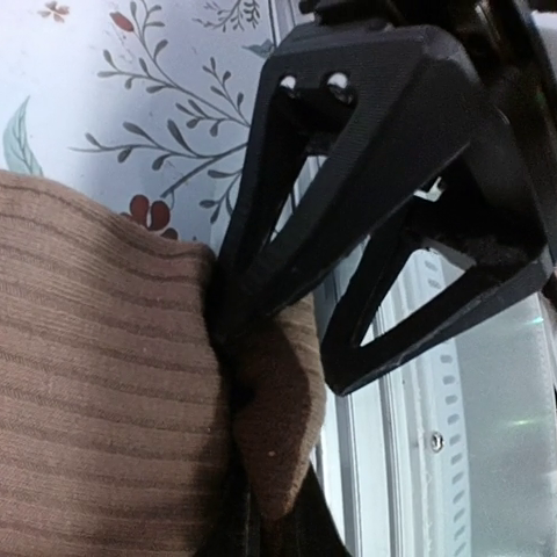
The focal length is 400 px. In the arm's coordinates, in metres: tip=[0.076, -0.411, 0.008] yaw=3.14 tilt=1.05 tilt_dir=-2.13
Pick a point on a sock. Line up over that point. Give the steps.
Sock: pixel (43, 383)
Spot straight below the gripper: (254, 470)
Offset right in the image ~ -0.057 m
Offset up in the image ~ 0.018 m
Image right, in the arm's axes = (cos(yaw), sin(yaw)) = (cos(3.14), sin(3.14)) = (-1.000, 0.002)
Image up, in the arm's axes = (-sin(yaw), cos(yaw)) = (-0.002, -1.000)
Move = offset right * image right + offset up * image up = -0.057 * (-1.000, 0.002) + 0.018 * (-0.002, -1.000) = (0.057, -0.018) m
Target = tip + move = (0.076, -0.411) + (0.057, -0.018) = (0.133, -0.429) m
Distance to move = sqrt(0.057**2 + (-0.018)**2) = 0.060 m
Lined up before the move (within 0.02 m)? 0.060 >= 0.02, so no
